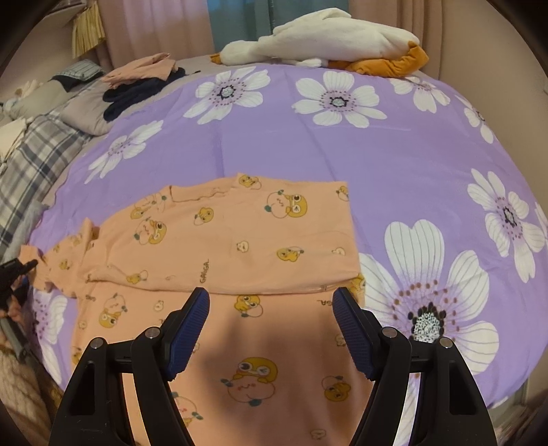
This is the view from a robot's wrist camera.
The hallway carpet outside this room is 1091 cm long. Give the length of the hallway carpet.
1091 cm

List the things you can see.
Peach printed clothing, a purple flowered bedcover, black gripper fingers, a white bundle of bedding, plaid fabric, other piled cloth and curtains.

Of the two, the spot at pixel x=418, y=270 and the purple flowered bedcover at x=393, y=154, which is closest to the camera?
the spot at pixel x=418, y=270

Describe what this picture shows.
Black gripper fingers reach over peach clothing with a cartoon print, laid out on a bed with a purple flowered cover, with more fabric piled around the edges.

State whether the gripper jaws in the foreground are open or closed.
Open

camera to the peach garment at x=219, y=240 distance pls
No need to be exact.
9 inches

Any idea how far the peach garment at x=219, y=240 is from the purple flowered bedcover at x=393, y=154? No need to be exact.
12 inches

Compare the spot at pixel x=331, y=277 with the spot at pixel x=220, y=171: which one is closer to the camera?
the spot at pixel x=331, y=277

